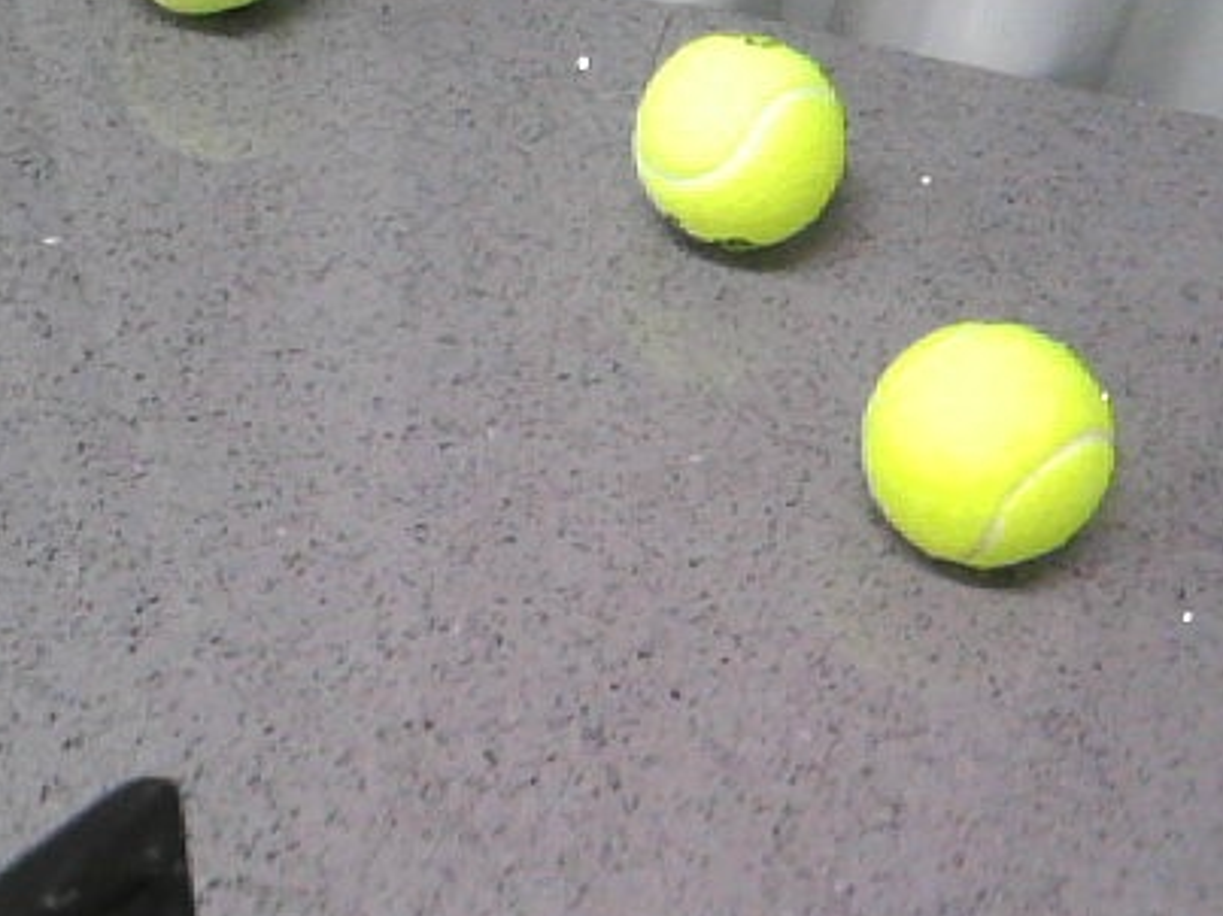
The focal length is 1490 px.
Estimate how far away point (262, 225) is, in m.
0.472
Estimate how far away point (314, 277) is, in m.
0.460
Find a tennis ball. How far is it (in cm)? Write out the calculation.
Pixel: (987, 426)
Edge pixels: (863, 445), (1112, 445)
Span in pixels = 1112 - 863 = 249 px
Actual span ~ 6.5 cm
Depth = focal length * actual span / span in pixels = 1490 * 6.5 / 249 = 38.9 cm
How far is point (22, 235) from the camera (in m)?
0.454
